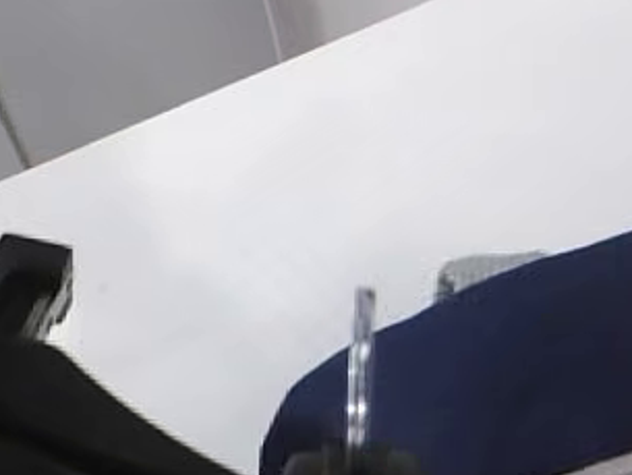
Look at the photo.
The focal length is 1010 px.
Of the point at (202, 90) and the point at (173, 417), the camera is closer to the point at (173, 417).
The point at (564, 94) is at a depth of 26 inches.
The distance from the point at (202, 90) to the point at (564, 94) is 33 inches.
Measured point to point, the point at (34, 84) and the point at (173, 417) are 33 inches apart.
Looking through the camera, the point at (34, 84) is about 49 inches away.
